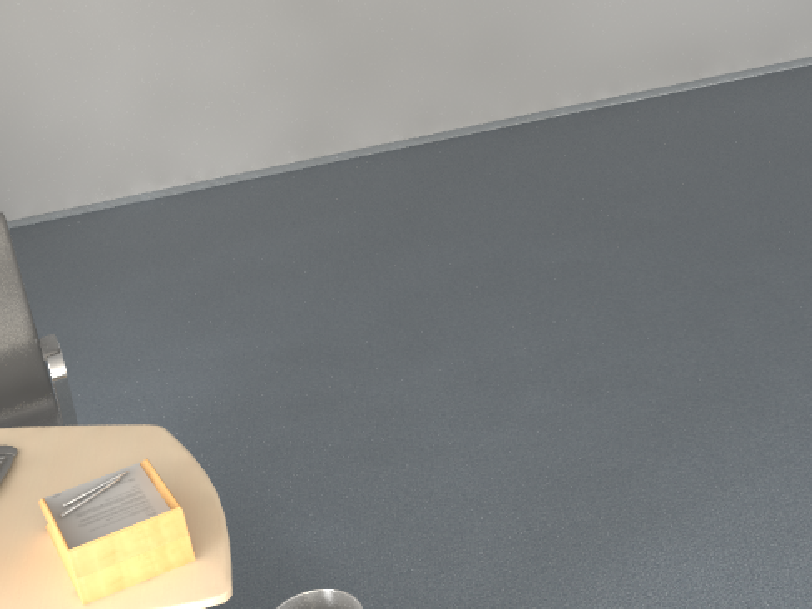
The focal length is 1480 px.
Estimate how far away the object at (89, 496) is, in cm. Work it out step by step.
Edges: (60, 513), (127, 472)
Physical size ≈ 15.7 cm
Size in pixels = √((127 − 60)² + (513 − 472)²) = 79 px
Depth = focal length × physical size / size in pixels = 1480 × 15.7 / 79 = 294.1 cm
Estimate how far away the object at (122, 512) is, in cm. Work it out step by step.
Edges: (55, 542), (173, 496)
Physical size ≈ 24.6 cm
Size in pixels = √((173 − 55)² + (542 − 496)²) = 127 px
Depth = focal length × physical size / size in pixels = 1480 × 24.6 / 127 = 286.7 cm
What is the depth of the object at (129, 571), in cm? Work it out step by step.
Edges: (72, 583), (193, 552)
Physical size ≈ 24.4 cm
Size in pixels = √((193 − 72)² + (583 − 552)²) = 125 px
Depth = focal length × physical size / size in pixels = 1480 × 24.4 / 125 = 288.9 cm
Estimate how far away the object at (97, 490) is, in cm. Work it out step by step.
Edges: (61, 512), (127, 471)
Physical size ≈ 15.6 cm
Size in pixels = √((127 − 61)² + (512 − 471)²) = 78 px
Depth = focal length × physical size / size in pixels = 1480 × 15.6 / 78 = 296.0 cm
